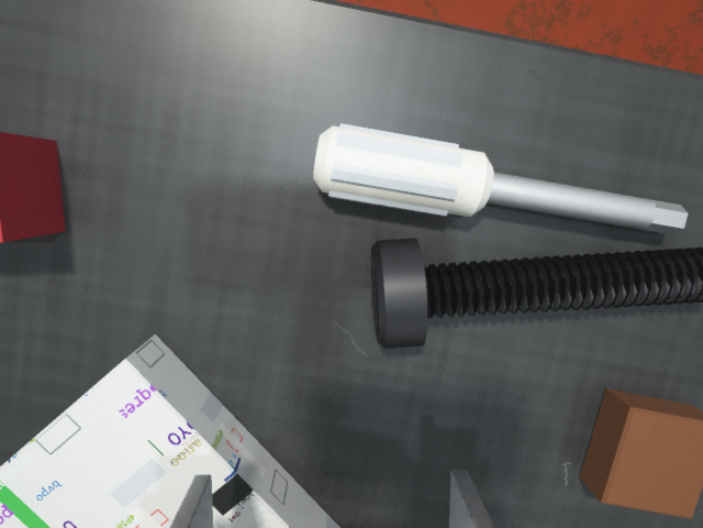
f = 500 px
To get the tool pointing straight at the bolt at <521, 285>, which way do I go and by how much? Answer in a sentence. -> To aim the arm at the bolt at <521, 285>, jog it 52 millimeters right and 50 millimeters up.
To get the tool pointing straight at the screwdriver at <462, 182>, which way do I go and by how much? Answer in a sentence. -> To aim the arm at the screwdriver at <462, 182>, jog it 35 millimeters right and 77 millimeters up.
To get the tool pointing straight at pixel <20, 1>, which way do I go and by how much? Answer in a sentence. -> To aim the arm at pixel <20, 1>, jog it 87 millimeters left and 128 millimeters up.
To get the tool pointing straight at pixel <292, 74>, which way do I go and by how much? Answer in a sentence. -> To aim the arm at pixel <292, 74>, jog it 11 millimeters left and 109 millimeters up.
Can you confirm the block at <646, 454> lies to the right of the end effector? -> yes
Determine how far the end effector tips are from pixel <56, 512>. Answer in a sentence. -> Pixel <56, 512> is located 83 millimeters from the end effector's fingertips.
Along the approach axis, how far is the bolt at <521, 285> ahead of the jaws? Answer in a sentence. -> The forward distance from the fingertips along the gripper's axis to the bolt at <521, 285> is 25 millimeters.
